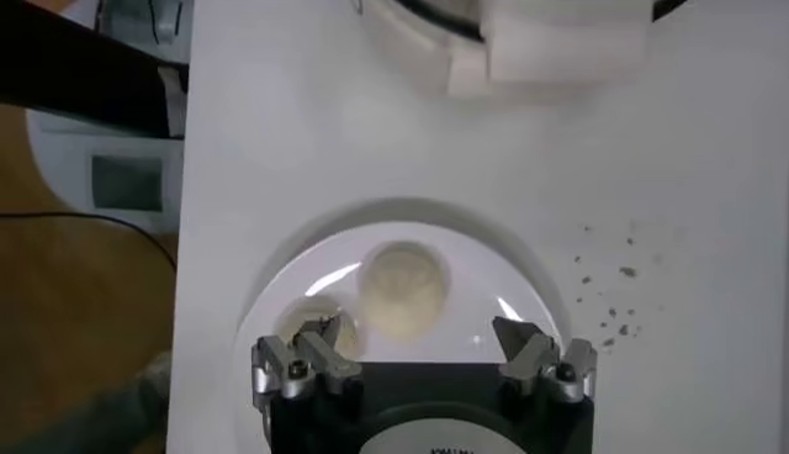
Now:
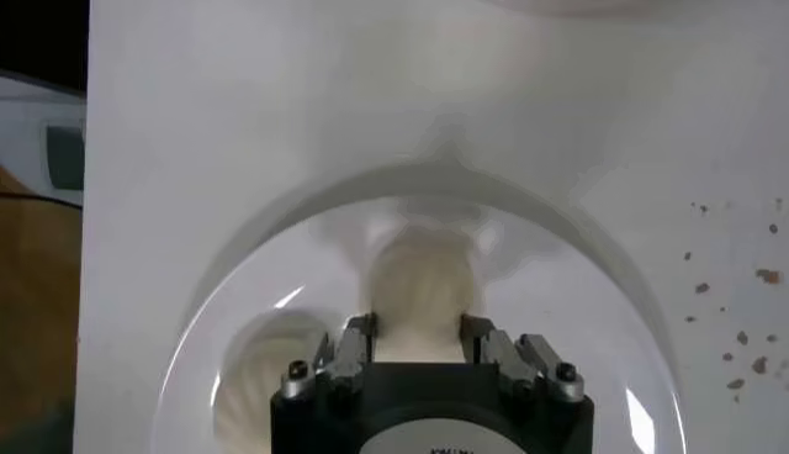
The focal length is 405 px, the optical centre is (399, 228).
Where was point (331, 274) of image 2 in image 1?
[344, 272]
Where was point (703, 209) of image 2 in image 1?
[585, 228]
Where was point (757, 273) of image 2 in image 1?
[620, 269]
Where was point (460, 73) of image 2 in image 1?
[427, 141]
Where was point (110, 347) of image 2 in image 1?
[194, 323]
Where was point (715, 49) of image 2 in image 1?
[591, 126]
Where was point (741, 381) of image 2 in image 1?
[612, 340]
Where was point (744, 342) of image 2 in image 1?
[613, 315]
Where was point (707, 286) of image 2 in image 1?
[589, 279]
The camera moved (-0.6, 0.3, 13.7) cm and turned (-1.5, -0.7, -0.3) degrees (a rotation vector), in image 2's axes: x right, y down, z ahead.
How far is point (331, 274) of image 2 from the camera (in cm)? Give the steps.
Same point in image 1: (344, 272)
Lens distortion: small
Corrected for the turn = (344, 272) rotated by (1.5, 0.7, 0.3) degrees = (349, 261)
Parallax in x = 349 − 331 = 18 px
Pixels from centre = 349 − 399 = -50 px
Depth = (focal length × move right − pixels from centre × move ahead) ÷ parallax = (405 × (-0.6) − (-50) × 13.7) ÷ 18 = (-243 − (-685)) ÷ 18 = 442 ÷ 18 = 24.6 cm
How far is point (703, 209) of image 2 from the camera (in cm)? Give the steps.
Same point in image 1: (585, 228)
Lens distortion: small
Corrected for the turn = (585, 228) rotated by (1.5, 0.7, 0.3) degrees = (591, 218)
Parallax in x = 591 − 703 = -112 px
Pixels from centre = 591 − 399 = 192 px
Depth = (focal length × move right − pixels from centre × move ahead) ÷ parallax = (405 × (-0.6) − 192 × 13.7) ÷ (-112) = (-243 − 2630.4) ÷ (-112) = -2873.4 ÷ (-112) = 25.7 cm
